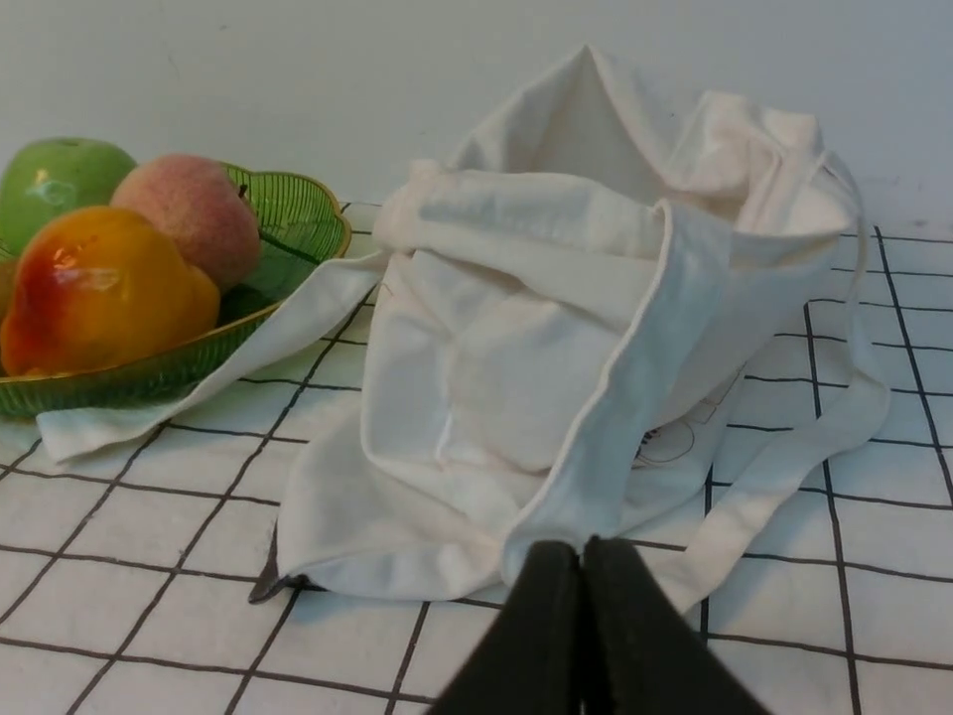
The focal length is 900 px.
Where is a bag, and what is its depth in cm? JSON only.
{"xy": [606, 254], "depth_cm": 32.4}
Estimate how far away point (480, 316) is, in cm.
32.0
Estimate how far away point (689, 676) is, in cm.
8.2
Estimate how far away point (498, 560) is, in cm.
32.1
